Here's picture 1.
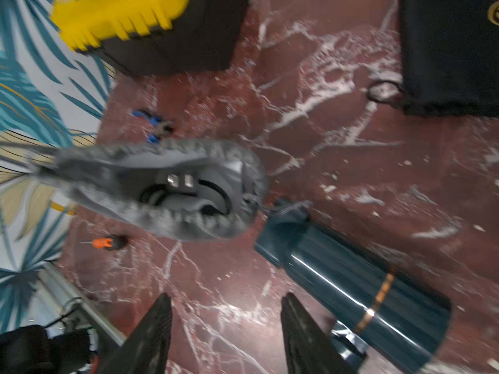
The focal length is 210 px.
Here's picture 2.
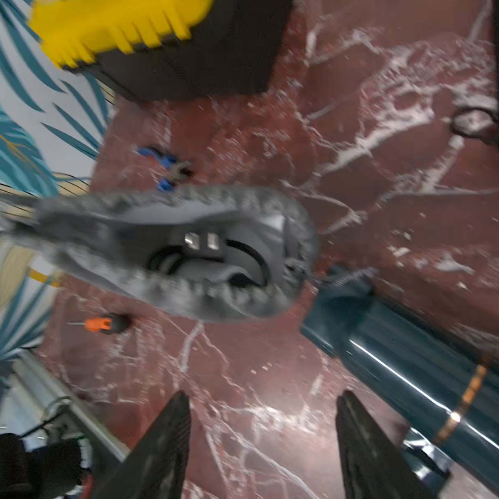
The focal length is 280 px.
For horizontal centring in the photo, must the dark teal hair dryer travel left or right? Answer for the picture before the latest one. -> left
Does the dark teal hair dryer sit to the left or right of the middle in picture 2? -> right
